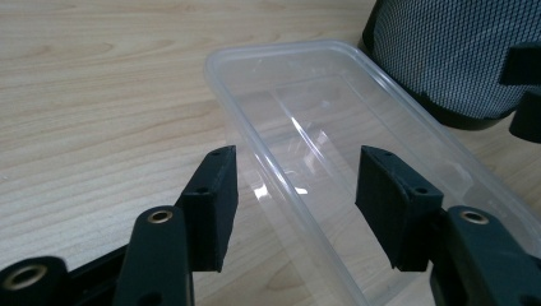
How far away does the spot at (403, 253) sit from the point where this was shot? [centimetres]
7.5

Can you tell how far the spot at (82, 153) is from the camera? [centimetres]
16.5

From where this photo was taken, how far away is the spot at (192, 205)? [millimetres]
71

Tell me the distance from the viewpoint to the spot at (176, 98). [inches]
8.3

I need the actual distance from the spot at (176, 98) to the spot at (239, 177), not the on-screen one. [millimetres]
82

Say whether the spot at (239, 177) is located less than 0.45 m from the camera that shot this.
Yes

